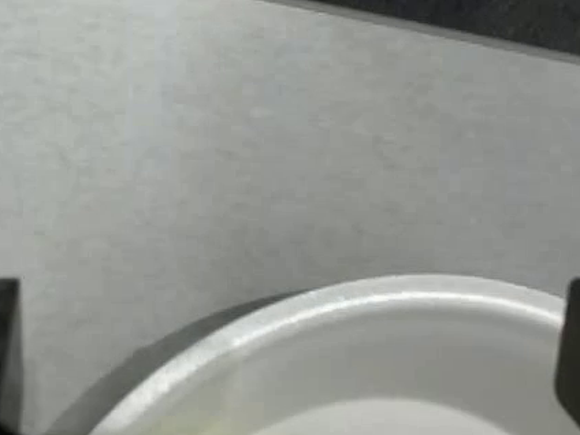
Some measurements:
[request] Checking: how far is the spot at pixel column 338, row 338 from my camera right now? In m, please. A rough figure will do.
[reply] Approx. 0.27 m.
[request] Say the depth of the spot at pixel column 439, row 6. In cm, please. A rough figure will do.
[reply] Approx. 112 cm.
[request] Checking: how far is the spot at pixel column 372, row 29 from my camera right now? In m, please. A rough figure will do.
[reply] Approx. 0.28 m.
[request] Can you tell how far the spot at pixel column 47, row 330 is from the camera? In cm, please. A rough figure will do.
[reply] Approx. 25 cm.
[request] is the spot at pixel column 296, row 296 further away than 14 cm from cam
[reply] Yes.
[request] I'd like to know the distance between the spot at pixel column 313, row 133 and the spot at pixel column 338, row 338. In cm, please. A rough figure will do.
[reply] Approx. 5 cm.
